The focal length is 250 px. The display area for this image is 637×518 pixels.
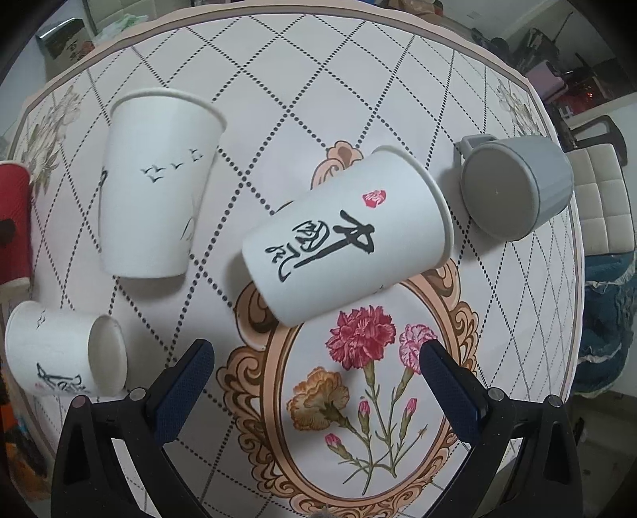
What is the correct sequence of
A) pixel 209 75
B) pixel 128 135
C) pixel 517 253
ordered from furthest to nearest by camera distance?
pixel 517 253
pixel 209 75
pixel 128 135

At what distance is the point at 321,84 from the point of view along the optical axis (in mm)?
155

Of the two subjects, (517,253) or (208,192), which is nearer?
(208,192)

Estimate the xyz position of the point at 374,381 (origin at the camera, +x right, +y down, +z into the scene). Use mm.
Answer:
(42, 81, 164)

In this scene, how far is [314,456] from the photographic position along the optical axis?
0.156 metres

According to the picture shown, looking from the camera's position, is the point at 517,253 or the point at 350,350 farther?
the point at 517,253

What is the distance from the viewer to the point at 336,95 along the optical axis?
0.517 ft

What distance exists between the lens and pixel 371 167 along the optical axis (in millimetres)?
103

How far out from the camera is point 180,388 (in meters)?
0.075

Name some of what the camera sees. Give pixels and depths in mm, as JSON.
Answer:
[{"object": "grey mug", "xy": [518, 187], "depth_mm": 117}]

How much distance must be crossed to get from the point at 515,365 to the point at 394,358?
181 mm

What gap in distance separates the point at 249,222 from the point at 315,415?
0.464 ft

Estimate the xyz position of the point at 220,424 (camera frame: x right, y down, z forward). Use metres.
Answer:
(-0.070, 0.112, 0.144)

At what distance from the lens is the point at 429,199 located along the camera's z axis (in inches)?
3.69

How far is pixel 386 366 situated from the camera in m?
0.165

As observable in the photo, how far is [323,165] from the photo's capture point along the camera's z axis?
156 mm

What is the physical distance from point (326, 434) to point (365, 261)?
0.465 feet

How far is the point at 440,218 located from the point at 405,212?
0.058ft
